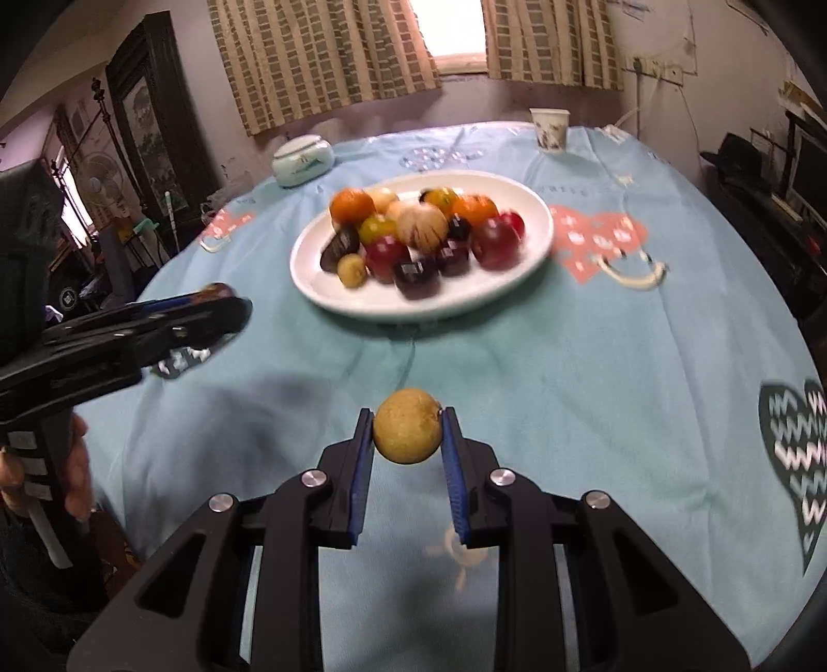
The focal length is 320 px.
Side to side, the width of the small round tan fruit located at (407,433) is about 2.5 centimetres.
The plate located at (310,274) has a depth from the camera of 29.3 centimetres.
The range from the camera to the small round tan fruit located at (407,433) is 10.7 centimetres.
